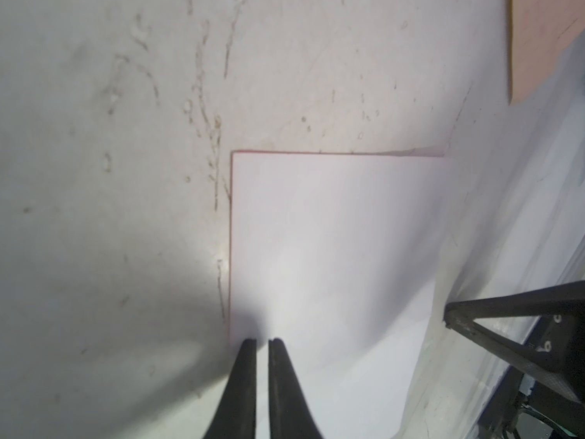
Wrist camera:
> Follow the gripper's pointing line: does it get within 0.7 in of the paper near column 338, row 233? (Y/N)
N
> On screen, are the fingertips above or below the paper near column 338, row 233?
below
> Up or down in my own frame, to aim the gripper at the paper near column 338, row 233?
up
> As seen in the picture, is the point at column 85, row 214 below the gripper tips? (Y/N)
N
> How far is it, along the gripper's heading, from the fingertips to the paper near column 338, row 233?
0.030 m
